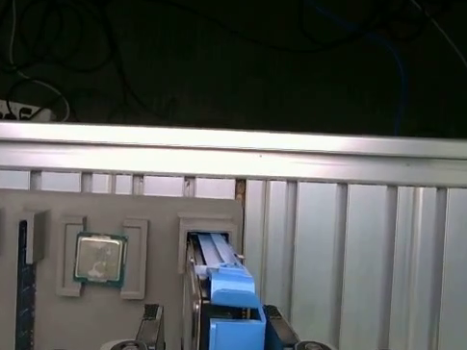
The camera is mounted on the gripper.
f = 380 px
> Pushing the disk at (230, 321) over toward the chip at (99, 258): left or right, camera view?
left
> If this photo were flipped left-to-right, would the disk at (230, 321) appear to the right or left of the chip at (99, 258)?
left
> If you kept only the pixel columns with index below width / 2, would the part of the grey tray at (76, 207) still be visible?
yes
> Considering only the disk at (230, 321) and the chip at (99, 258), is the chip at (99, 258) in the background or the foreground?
the background
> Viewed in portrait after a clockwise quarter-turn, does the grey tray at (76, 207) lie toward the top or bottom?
top
